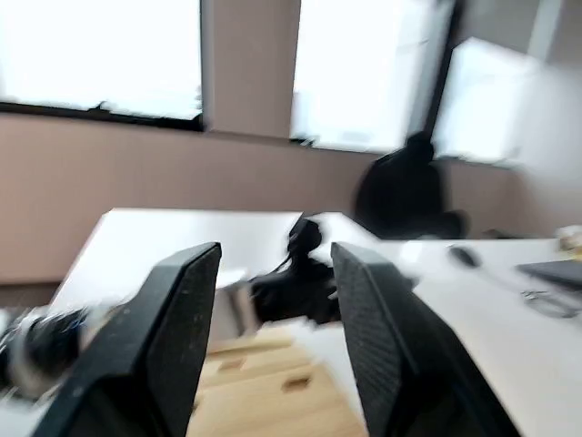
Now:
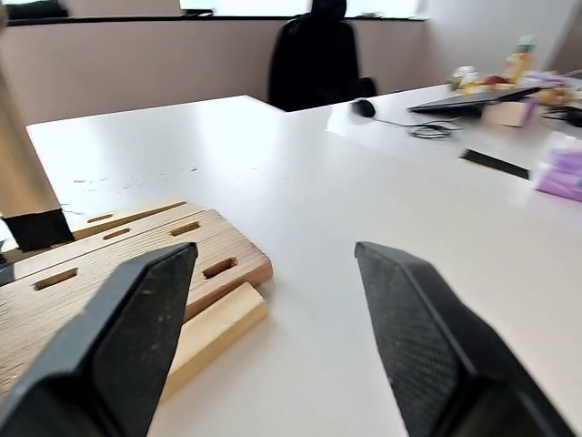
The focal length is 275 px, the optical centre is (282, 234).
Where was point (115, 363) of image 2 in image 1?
on the gripper
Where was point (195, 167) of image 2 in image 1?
hidden
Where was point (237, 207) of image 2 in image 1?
[333, 361]
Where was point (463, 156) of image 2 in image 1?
out of view
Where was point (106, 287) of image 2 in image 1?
on the gripper
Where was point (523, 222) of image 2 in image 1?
out of view
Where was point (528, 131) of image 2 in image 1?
out of view
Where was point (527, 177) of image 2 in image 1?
out of view
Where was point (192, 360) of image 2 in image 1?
out of view
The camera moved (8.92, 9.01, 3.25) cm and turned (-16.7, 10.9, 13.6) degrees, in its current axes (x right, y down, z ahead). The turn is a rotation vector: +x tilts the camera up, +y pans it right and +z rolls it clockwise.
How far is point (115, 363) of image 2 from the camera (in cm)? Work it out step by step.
In image 1: it moves with the camera, so can't triangulate
Depth by eye ≈ 6.0 cm
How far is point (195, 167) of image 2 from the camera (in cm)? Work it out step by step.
In image 1: hidden, so can't triangulate
Depth by eye ≈ 52.3 cm
